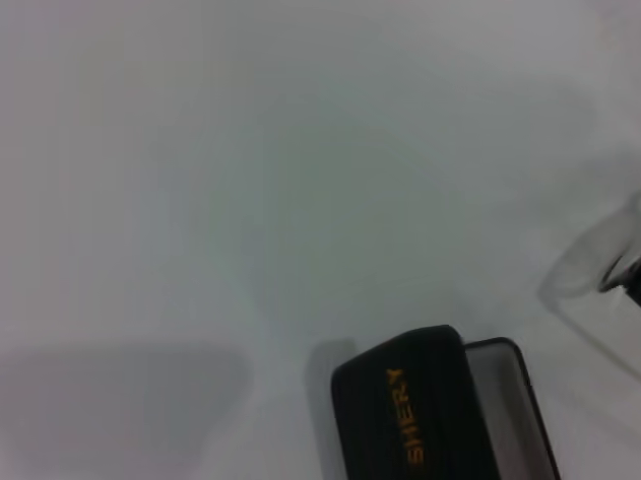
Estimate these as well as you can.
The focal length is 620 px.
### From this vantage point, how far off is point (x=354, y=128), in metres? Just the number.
0.315

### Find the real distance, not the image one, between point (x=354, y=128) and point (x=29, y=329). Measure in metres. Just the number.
0.179

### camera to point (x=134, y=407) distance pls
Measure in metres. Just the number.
0.265

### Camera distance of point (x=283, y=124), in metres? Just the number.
0.316

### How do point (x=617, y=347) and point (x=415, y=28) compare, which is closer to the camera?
point (x=617, y=347)

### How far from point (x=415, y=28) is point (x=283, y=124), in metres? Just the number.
0.091

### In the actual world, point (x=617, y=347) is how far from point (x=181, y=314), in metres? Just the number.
0.194

